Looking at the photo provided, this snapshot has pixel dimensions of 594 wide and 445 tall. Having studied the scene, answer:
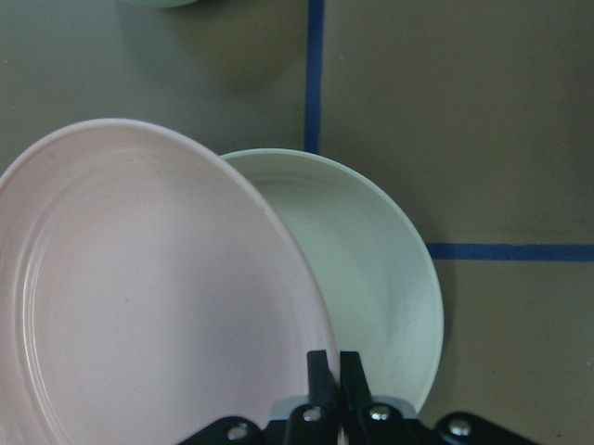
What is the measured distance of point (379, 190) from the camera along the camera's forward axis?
23.2 cm

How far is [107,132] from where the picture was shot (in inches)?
6.69

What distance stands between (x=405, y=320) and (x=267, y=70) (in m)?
0.173

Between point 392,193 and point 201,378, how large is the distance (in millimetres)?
151

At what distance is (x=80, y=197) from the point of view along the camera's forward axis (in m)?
0.197

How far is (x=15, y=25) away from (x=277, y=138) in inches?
7.96

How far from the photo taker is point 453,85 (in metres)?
0.256

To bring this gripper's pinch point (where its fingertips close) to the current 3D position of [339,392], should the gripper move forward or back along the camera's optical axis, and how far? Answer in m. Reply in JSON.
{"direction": "back", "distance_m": 0.023}

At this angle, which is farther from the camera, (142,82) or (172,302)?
(142,82)

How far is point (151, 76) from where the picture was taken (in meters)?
0.282

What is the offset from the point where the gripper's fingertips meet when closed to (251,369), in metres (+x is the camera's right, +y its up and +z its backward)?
(-0.032, -0.002, -0.017)

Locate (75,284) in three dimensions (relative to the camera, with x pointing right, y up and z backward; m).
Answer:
(-0.110, -0.030, -0.212)

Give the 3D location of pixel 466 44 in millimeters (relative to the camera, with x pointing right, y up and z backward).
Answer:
(99, 106, -255)

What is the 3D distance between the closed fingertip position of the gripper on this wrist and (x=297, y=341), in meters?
0.019

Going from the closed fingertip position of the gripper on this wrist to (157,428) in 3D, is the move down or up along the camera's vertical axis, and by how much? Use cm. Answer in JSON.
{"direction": "down", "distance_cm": 3.9}

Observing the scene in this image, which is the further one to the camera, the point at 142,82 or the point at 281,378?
the point at 142,82

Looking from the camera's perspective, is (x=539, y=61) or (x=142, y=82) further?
(x=142, y=82)

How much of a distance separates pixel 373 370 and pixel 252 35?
219 millimetres

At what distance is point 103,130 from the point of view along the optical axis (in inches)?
6.68

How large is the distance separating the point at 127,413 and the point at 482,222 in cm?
21.8

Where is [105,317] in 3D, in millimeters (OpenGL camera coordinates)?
(-94, -45, -209)

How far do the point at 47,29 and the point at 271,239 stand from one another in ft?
0.826

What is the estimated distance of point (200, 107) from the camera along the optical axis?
277 mm

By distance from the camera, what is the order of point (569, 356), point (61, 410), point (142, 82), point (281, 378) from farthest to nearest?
point (142, 82) → point (569, 356) → point (61, 410) → point (281, 378)

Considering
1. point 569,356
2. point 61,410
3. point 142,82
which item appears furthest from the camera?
point 142,82

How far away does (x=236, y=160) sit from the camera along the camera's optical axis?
0.251 metres

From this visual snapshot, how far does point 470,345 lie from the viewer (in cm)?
25.6
